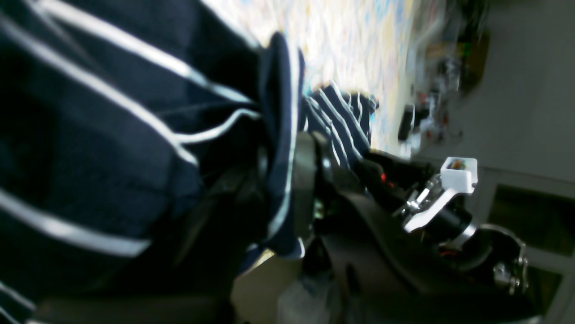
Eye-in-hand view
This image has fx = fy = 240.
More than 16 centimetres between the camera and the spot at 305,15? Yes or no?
yes
